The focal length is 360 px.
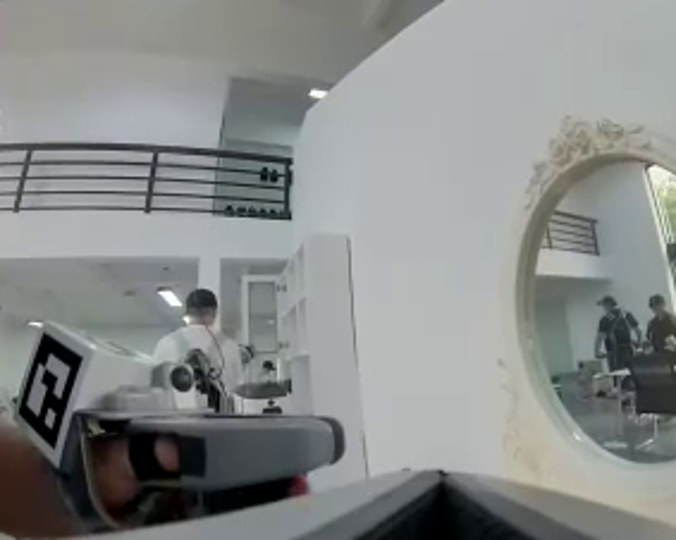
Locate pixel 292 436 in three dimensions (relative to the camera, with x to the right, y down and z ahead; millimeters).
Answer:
(-25, 78, 168)

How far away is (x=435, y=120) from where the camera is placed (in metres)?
1.20

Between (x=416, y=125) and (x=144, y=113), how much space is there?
4132 mm

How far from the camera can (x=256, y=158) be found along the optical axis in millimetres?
4167

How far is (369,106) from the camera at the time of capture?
1905 millimetres

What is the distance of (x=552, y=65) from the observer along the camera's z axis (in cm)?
67.6

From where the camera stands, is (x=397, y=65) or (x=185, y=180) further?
(x=185, y=180)

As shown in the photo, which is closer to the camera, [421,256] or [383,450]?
[421,256]

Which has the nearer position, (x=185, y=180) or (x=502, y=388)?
(x=502, y=388)

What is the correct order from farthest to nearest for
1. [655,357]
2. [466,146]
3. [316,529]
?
[466,146], [655,357], [316,529]

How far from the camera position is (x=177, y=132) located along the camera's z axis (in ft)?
14.04

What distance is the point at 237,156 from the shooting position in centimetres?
412.4

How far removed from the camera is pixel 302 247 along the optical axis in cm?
211.1

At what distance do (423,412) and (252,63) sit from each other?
15.546 ft

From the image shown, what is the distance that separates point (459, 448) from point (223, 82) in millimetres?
4977

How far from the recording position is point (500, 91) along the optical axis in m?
0.86

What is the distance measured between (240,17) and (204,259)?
3.16 metres

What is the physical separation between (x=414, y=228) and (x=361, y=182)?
688 mm

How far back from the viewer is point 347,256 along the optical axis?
82.81 inches

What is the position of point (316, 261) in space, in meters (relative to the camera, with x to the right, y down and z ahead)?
(-0.121, -0.047, 2.079)

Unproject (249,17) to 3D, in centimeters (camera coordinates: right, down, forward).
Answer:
(-131.8, -322.3, 442.2)

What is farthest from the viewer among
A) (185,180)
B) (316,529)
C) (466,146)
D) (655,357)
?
(185,180)

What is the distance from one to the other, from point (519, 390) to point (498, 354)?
0.13m
